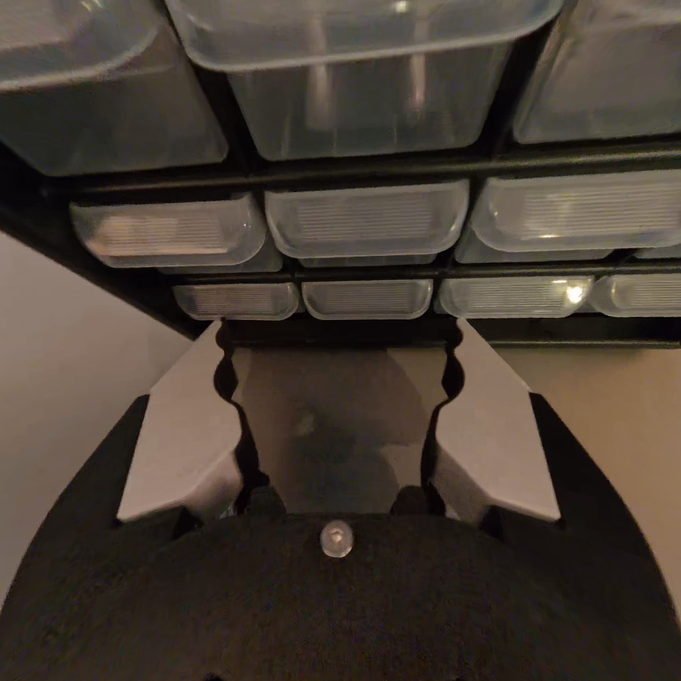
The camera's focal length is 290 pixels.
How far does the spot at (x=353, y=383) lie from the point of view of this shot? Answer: 16.6 cm.
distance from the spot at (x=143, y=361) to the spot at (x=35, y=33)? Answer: 17.5 cm.
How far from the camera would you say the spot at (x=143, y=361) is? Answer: 18.4 cm.
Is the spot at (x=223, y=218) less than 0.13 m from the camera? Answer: Yep.
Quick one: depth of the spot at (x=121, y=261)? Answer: 9.0 cm.
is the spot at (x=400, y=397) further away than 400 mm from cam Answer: Nope.
